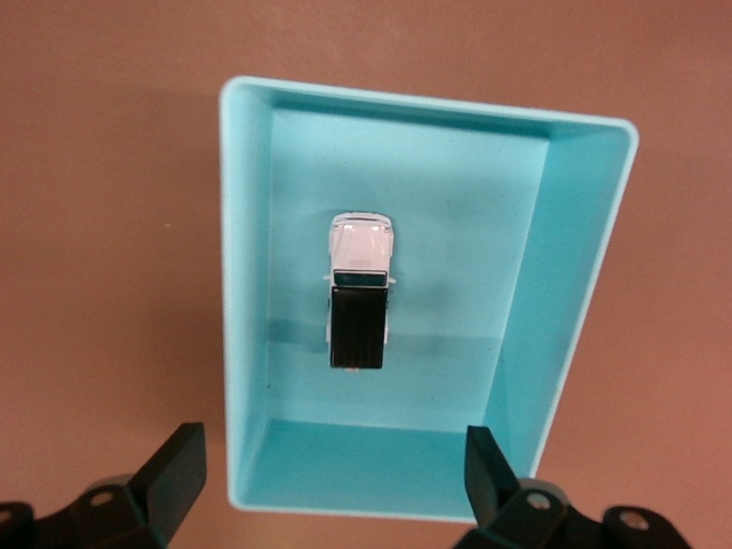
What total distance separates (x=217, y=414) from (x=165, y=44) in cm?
33.1

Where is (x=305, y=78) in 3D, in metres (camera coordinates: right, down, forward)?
(-0.047, -0.148, 0.330)

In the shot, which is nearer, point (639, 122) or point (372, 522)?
point (639, 122)

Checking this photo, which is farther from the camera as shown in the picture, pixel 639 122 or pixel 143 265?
pixel 143 265

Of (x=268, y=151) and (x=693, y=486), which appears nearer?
(x=268, y=151)

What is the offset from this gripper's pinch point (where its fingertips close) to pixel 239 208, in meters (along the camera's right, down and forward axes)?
(-0.072, -0.103, 0.119)

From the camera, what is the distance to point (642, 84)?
0.337m

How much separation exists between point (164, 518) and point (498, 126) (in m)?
0.326

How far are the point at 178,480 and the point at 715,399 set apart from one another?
20.64 inches

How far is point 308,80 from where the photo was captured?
0.331m

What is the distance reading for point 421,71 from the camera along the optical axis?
1.083 ft

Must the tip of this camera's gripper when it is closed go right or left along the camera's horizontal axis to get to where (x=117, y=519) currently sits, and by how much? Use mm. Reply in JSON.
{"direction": "left", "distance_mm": 46}

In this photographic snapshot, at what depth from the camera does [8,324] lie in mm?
398

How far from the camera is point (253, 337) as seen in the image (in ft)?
1.170

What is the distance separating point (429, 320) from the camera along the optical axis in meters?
0.406

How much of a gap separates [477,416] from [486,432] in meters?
0.328

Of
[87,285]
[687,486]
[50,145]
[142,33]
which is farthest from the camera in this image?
[687,486]

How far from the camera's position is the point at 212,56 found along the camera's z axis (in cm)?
32.3

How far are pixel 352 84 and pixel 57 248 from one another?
0.930 ft

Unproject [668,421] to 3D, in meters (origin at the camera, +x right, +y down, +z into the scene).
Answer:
(0.313, 0.152, 0.458)

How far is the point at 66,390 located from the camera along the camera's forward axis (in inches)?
16.74

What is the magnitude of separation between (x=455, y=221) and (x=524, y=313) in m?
0.098

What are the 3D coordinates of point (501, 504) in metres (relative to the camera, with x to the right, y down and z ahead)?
(0.034, 0.058, 0.112)

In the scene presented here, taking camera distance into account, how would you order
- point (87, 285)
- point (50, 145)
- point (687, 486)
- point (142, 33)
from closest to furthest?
point (142, 33), point (50, 145), point (87, 285), point (687, 486)

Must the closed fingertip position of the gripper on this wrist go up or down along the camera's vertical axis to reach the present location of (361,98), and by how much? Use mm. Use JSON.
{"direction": "up", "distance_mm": 165}

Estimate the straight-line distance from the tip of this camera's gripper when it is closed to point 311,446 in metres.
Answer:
0.273

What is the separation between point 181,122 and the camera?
1.113 ft
